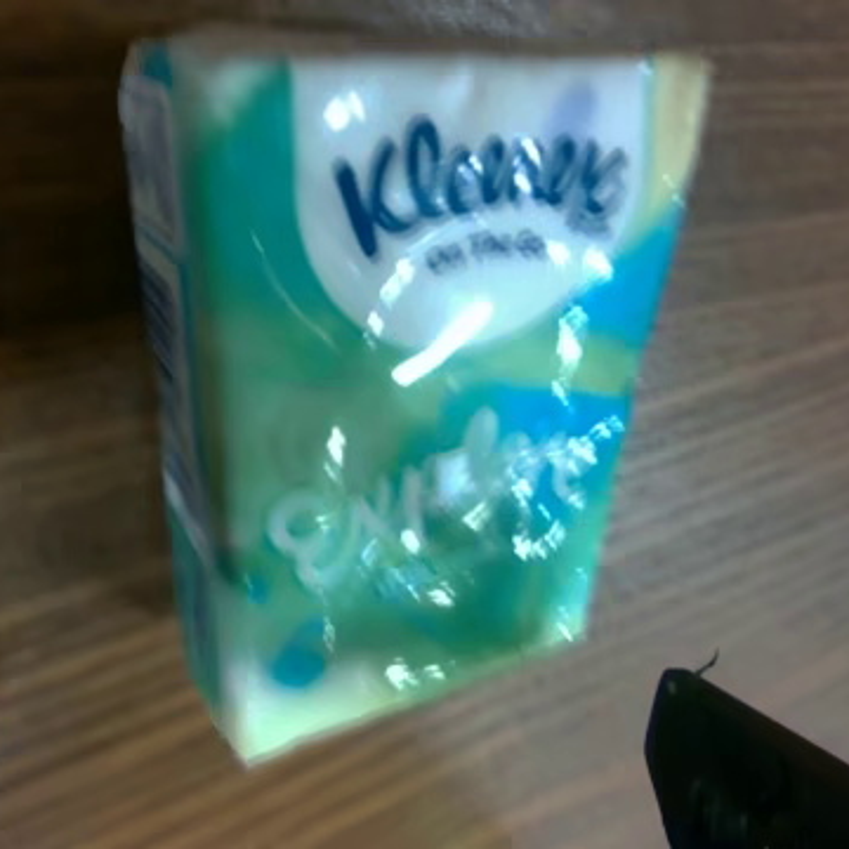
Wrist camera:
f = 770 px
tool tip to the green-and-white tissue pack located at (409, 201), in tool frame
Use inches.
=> 0.3 right, 2.4 up, 0.3 back
